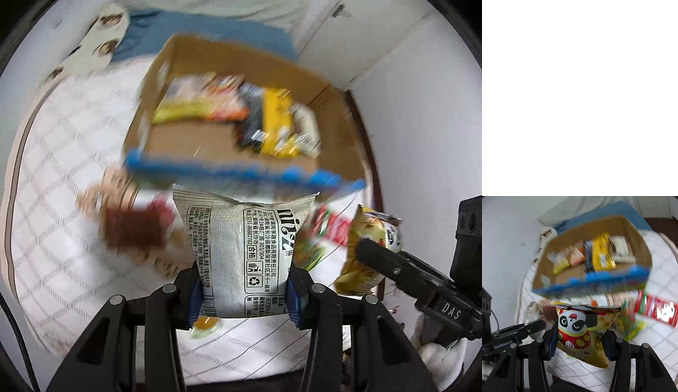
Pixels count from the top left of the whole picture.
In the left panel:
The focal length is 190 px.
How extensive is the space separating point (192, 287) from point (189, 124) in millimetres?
297

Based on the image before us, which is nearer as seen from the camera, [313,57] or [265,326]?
[265,326]

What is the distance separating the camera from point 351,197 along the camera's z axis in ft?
1.36

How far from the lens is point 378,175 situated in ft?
5.17

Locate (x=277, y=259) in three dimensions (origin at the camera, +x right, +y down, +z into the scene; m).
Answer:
(0.018, 0.028, 0.091)

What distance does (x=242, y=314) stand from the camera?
90mm

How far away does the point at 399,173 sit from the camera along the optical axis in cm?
130.3

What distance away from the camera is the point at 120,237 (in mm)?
238

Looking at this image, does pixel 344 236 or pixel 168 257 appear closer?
pixel 168 257

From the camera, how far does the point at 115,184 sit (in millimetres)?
238

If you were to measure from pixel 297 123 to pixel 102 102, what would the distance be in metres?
0.41

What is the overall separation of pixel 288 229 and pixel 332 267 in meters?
0.33

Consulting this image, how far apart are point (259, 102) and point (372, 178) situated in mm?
1874

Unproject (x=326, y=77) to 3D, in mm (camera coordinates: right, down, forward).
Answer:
(983, -1488, 1614)

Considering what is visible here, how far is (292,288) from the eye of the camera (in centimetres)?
8.1

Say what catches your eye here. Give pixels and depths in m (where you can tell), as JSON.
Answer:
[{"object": "panda bag", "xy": [358, 233]}, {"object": "dark red packet", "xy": [132, 226], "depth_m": 0.246}, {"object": "open cardboard box", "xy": [337, 133], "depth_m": 0.321}, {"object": "small yellow jelly cup", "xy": [204, 324], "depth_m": 0.266}, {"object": "white checked tablecloth", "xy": [66, 210]}, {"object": "grey-white snack packet", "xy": [241, 250], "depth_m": 0.090}]

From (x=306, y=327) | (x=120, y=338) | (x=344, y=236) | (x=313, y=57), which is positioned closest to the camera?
(x=120, y=338)

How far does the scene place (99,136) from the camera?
0.23 meters
